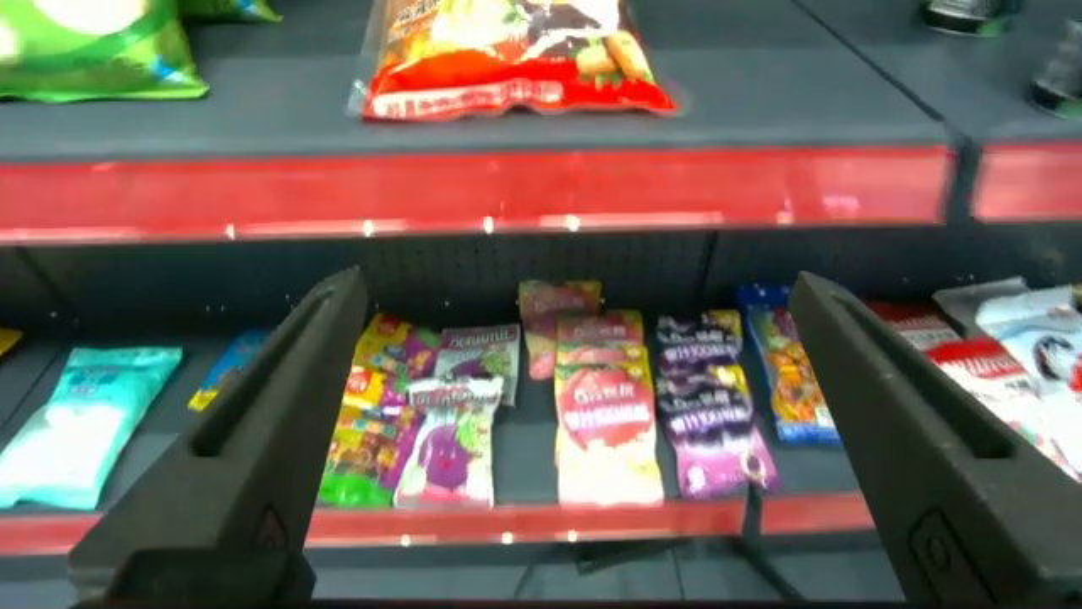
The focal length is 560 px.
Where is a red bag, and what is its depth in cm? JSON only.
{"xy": [506, 61], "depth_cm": 30.9}
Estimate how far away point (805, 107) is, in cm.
32.6
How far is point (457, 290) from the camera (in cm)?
75.3
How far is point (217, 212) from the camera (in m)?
0.305
